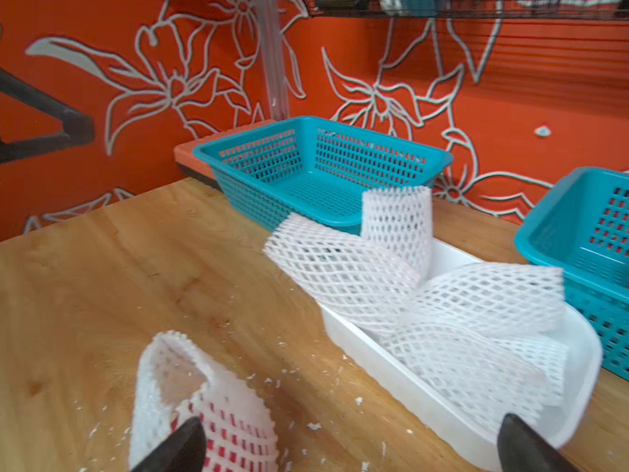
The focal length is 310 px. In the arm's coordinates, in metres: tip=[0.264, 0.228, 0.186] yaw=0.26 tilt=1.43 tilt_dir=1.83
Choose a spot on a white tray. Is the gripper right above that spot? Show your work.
White tray: at (471, 441)
Spot straight below the gripper: below the picture
Offset right in the picture ~ 0.083 m
Offset up in the picture ~ 0.061 m
Picture right, in the arm's axes = (cos(yaw), sin(yaw)) = (cos(0.26), sin(0.26)) = (0.966, 0.257)
Picture up, in the arm's axes = (-sin(yaw), cos(yaw)) = (-0.257, 0.966)
Move = offset right * picture right + offset up * picture up = 0.083 * (0.966, 0.257) + 0.061 * (-0.257, 0.966) = (0.065, 0.080) m
Target = tip + move = (0.264, 0.228) + (0.065, 0.080) = (0.329, 0.308) m
Length of the move = sqrt(0.065**2 + 0.080**2) = 0.103 m
Lined up (within 0.02 m)? 0.103 >= 0.02, so no
